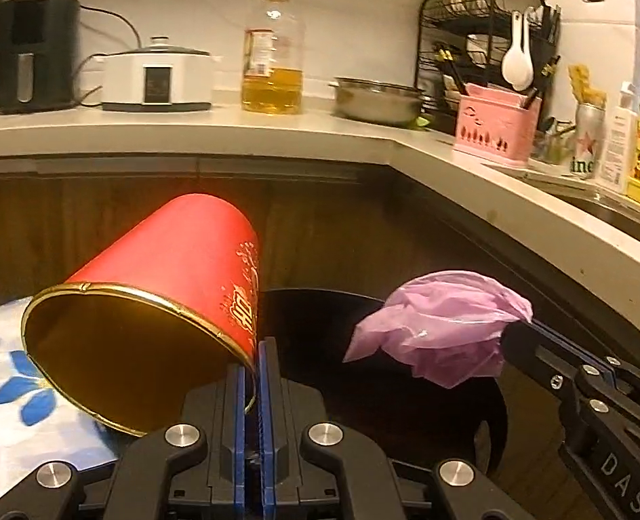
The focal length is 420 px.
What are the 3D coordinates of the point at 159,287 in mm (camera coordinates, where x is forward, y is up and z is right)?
(99, -7, -40)

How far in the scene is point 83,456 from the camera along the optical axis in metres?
0.240

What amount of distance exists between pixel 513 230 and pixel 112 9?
45.89 inches

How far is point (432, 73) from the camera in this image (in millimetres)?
1233

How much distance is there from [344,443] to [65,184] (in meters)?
0.724

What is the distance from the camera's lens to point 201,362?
0.473 ft

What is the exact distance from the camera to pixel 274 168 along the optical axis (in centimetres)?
72.3

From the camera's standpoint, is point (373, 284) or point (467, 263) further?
point (373, 284)

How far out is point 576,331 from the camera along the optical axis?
36.9 centimetres

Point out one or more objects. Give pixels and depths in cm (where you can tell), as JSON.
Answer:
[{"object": "black trash bin", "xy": [391, 419]}, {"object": "red paper cup", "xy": [161, 304]}, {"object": "pink bag", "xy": [445, 324], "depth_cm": 16.8}]

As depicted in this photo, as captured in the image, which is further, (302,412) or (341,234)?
(341,234)

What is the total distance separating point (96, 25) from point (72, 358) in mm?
1211

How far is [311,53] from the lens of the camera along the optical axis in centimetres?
116.8

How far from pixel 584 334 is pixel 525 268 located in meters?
0.120

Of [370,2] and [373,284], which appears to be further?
[370,2]

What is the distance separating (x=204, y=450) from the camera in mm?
74

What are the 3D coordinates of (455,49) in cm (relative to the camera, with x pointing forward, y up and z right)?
(112.3, 63.2, 43.9)

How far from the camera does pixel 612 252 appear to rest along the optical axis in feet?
0.989
